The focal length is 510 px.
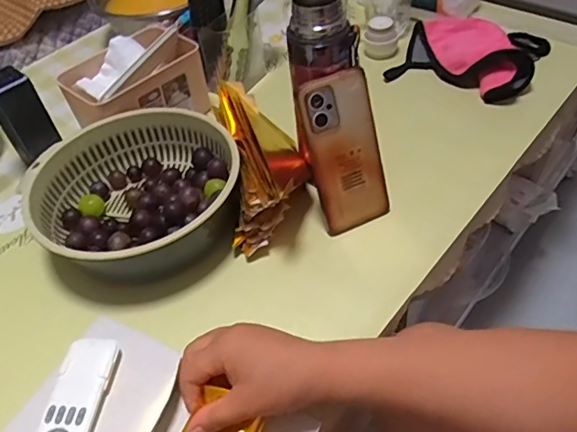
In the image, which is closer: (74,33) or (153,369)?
(153,369)

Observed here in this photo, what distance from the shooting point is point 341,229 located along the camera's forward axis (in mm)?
549

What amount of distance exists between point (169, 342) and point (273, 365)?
0.170 meters

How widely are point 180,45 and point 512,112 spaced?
0.457 metres

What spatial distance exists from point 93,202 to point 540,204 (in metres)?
0.797

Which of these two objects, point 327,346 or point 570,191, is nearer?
point 327,346

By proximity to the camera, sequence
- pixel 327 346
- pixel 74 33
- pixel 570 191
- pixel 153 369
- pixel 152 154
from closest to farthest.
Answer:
pixel 327 346
pixel 153 369
pixel 152 154
pixel 570 191
pixel 74 33

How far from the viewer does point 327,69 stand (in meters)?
0.490

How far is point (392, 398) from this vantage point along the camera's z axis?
0.379m

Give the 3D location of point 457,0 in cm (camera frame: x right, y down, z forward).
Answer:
(25.8, -32.9, 77.4)

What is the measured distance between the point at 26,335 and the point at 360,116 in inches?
15.78

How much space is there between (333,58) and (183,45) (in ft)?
0.978

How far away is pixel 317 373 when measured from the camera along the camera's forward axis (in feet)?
1.268

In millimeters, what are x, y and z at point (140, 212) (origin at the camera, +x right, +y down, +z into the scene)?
(-166, -4, 573)

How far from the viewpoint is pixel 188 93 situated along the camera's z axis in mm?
693

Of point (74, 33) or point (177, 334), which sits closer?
point (177, 334)

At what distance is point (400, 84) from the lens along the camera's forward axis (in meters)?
0.740

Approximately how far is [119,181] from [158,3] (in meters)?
0.409

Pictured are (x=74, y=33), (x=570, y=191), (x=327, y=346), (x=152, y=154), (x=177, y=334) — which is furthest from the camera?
(x=74, y=33)

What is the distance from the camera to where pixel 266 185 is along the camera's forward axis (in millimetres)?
502

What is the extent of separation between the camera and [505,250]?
0.951m

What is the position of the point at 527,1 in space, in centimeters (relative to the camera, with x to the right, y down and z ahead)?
(38.8, -34.8, 82.3)

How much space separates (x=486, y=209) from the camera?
0.586 metres
